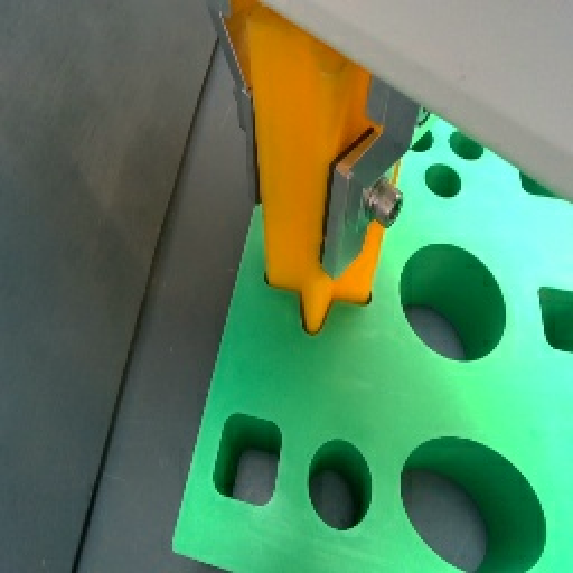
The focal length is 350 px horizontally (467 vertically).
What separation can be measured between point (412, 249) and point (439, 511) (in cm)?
10.0

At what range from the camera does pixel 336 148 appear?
0.111 m

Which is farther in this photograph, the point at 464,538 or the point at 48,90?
the point at 48,90

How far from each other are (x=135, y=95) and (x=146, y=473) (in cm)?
20.8

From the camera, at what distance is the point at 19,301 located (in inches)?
7.21

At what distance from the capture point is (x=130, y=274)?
0.233m

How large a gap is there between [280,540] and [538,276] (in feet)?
0.507

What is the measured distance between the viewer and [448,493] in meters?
0.176

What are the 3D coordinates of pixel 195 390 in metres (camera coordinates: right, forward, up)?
(-0.052, 0.216, -0.047)

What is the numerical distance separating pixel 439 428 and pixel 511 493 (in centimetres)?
3.5

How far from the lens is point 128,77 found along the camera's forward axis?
0.268 meters

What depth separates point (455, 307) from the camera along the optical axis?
0.201m

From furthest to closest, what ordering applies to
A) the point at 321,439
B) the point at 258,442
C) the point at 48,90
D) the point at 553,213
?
the point at 48,90, the point at 553,213, the point at 258,442, the point at 321,439

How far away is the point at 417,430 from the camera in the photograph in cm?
14.4

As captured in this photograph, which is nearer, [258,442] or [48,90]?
[258,442]

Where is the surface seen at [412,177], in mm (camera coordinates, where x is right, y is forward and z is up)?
(78, 204, 49)

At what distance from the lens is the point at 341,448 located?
0.486ft

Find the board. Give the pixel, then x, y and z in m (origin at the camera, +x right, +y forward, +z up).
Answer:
(406,426), at (0.053, 0.145, -0.043)
